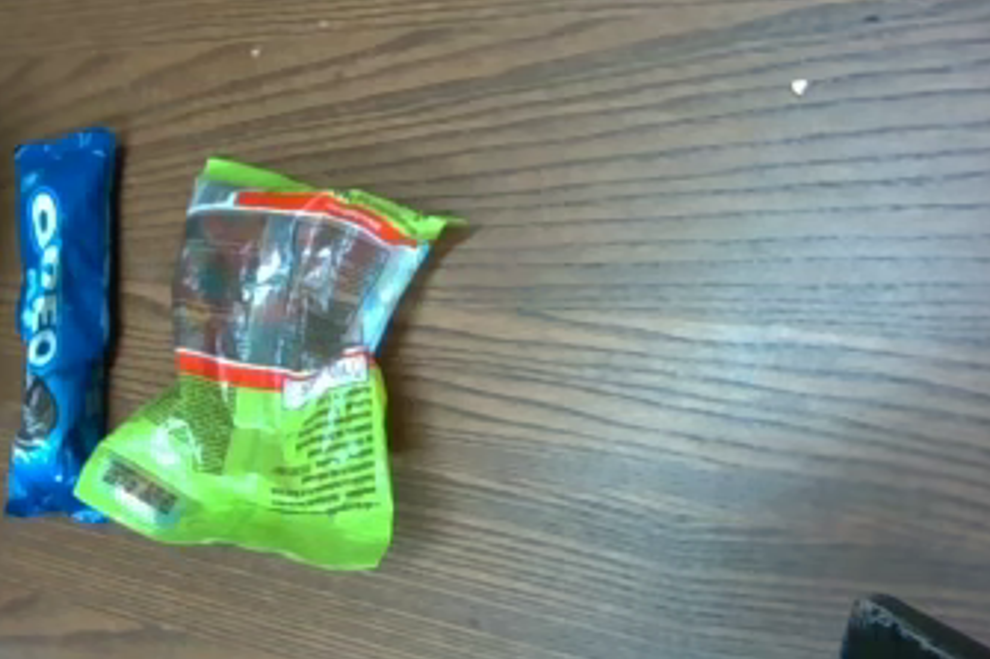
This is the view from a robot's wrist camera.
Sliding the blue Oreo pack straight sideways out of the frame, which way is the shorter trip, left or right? left
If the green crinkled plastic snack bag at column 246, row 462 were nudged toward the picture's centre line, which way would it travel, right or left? right
